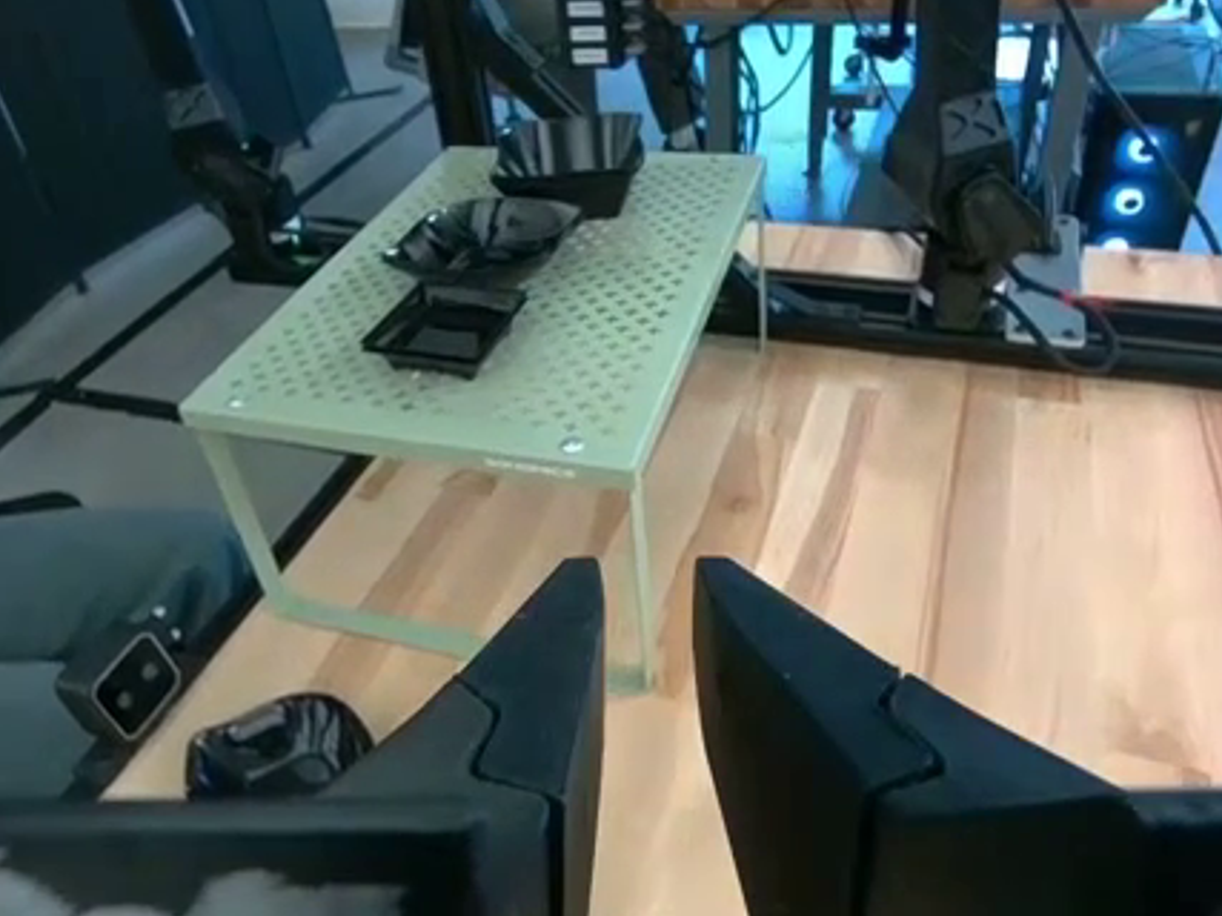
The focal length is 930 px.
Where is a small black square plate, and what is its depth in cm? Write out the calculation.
Position in the image: (442, 330)
Opposite edges: (377, 326), (505, 334)
Apparent size = √((505 − 377)² + (334 − 326)²) = 128 px
Physical size ≈ 6.4 cm
Depth = focal length × physical size ÷ apparent size = 930 × 6.4 ÷ 128 = 46.5 cm
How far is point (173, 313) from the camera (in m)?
2.739
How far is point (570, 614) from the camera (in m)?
0.088
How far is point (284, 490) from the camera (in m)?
0.632
